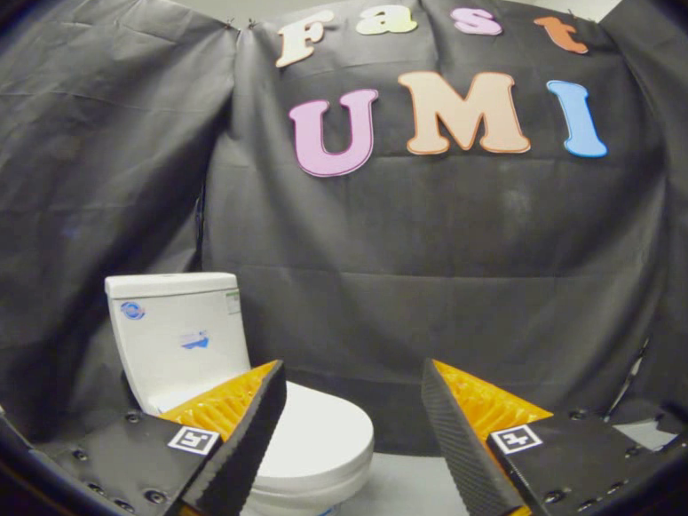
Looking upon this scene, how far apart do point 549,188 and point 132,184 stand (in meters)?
1.187

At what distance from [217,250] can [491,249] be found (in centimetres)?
87.5

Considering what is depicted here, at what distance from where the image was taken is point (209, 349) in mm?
656

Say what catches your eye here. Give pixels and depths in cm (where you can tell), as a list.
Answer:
- white toilet [204, 367]: 63.2 cm
- black cloth wall [408, 278]: 76.2 cm
- pale floor [399, 491]

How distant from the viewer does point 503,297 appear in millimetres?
674

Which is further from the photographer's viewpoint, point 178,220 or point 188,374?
point 178,220

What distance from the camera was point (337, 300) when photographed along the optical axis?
835 mm

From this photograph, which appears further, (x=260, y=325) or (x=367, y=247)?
(x=260, y=325)

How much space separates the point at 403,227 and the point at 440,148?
268mm

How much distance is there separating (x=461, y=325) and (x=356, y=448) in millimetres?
475

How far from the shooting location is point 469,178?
0.680m

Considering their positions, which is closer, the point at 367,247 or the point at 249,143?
the point at 367,247

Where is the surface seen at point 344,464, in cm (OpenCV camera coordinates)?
(-0.7, 35.4, 32.8)

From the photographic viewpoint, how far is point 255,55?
88.8 centimetres

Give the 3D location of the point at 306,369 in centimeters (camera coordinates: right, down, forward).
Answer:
(-12.5, 41.7, 88.0)

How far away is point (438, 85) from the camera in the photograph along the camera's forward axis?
658mm

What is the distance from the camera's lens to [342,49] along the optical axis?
0.753 meters

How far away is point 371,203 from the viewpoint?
31.14 inches
